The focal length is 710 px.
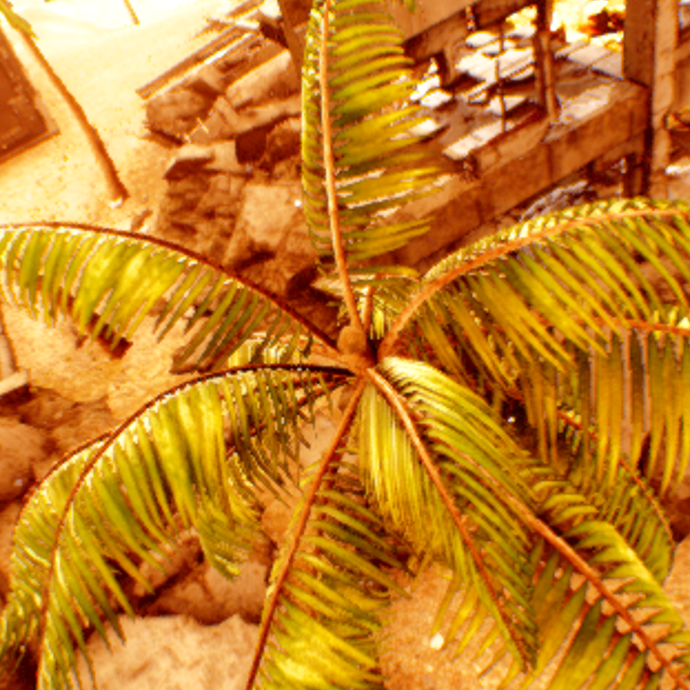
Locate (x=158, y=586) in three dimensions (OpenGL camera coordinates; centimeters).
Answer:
(-298, -385, -1086)

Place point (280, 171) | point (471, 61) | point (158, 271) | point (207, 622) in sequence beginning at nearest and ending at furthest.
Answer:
point (158, 271), point (207, 622), point (471, 61), point (280, 171)

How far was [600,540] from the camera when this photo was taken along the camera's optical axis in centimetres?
363

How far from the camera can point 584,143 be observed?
1079cm

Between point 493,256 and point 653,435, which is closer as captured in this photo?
point 493,256

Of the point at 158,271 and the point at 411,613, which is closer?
the point at 158,271

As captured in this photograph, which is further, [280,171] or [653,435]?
[280,171]

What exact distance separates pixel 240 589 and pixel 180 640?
1.30 metres

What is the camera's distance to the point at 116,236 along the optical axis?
4133 millimetres

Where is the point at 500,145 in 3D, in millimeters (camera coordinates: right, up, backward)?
(2114, 2735, -10211)

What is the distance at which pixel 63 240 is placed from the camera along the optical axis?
159 inches

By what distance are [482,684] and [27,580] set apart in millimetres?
7083

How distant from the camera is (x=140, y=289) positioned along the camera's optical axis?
4107 mm

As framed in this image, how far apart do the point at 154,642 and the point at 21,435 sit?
5.42 meters

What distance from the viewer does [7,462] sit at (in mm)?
13013

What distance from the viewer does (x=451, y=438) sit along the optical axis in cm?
289

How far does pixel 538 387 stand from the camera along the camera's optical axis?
14.6ft

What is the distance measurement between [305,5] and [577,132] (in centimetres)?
465

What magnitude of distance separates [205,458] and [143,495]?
38cm

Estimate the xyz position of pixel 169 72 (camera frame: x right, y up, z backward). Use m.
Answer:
(-7.28, 11.06, -29.41)

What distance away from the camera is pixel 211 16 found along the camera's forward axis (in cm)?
3323

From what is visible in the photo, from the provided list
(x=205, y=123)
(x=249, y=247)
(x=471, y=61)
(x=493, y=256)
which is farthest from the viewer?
(x=205, y=123)

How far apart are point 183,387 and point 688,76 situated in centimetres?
1024
